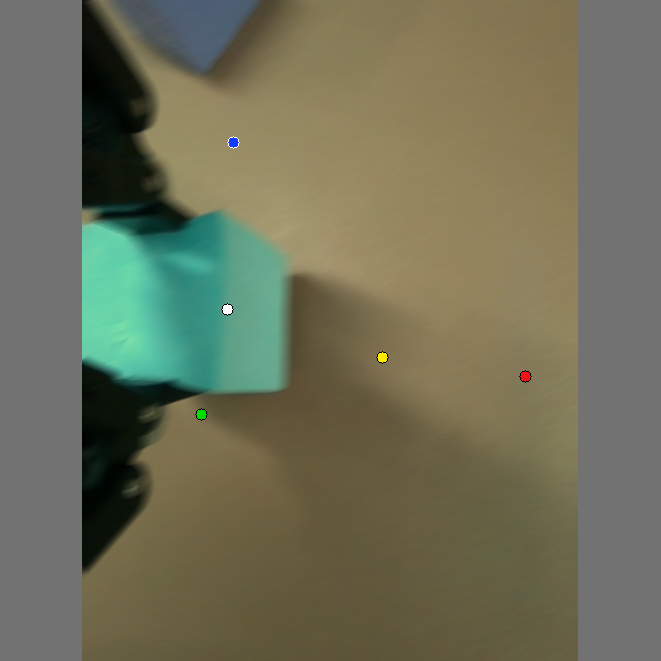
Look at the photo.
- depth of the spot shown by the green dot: 202 millimeters
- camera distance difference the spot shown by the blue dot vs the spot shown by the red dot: 44 millimeters
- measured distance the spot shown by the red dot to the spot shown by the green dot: 154 millimeters
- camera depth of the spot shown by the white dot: 132 millimeters
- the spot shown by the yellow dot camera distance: 186 millimeters
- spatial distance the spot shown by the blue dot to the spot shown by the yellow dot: 141 millimeters
